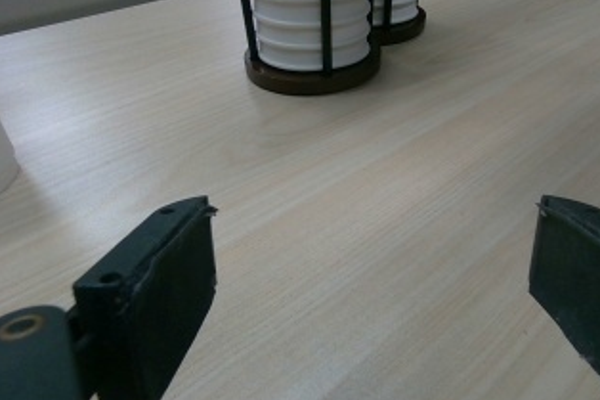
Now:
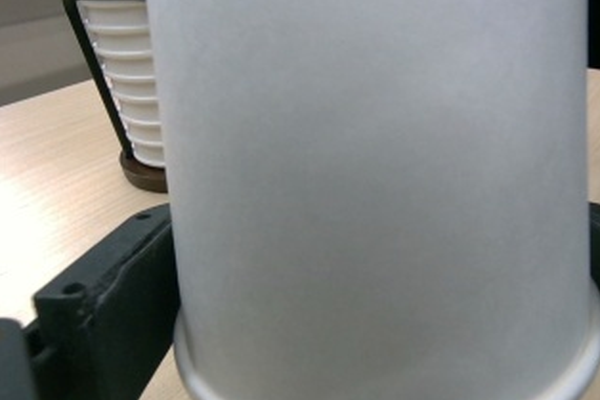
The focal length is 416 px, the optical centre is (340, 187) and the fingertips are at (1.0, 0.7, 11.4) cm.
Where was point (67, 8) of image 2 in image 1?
out of view
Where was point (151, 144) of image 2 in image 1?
[287, 46]
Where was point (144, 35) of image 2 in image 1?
out of view
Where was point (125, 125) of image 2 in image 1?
[255, 26]
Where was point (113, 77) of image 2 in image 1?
out of view
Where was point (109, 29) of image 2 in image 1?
out of view
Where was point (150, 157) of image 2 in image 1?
[279, 59]
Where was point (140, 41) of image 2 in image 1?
out of view
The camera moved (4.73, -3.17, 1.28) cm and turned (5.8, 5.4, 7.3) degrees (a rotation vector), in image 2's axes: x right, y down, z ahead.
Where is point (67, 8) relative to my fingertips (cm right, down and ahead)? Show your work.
In image 1: out of view, so can't triangulate
Depth by eye ≈ 24.2 cm
Right of the camera = (x - centre x) · depth / focal length = (67 - 340) · 24.2 / 416 = -15.9 cm
Down from the camera = (y - centre y) · depth / focal length = (8 - 187) · 24.2 / 416 = -10.4 cm
Offset = (right, down, depth) - fingertips = (-15.9, -10.4, 24.2) - (1.0, 0.7, 11.4) = (-16.9, -11.1, 12.8) cm
Between the fingers? no
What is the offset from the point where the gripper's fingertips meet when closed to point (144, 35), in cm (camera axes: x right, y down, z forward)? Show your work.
In image 1: out of view, so can't triangulate
Depth by eye ≈ 23.4 cm
Right of the camera = (x - centre x) · depth / focal length = (144 - 340) · 23.4 / 416 = -11.0 cm
Down from the camera = (y - centre y) · depth / focal length = (35 - 187) · 23.4 / 416 = -8.5 cm
Offset = (right, down, depth) - fingertips = (-11.0, -8.5, 23.4) - (1.0, 0.7, 11.4) = (-12.0, -9.2, 12.0) cm
Between the fingers? no
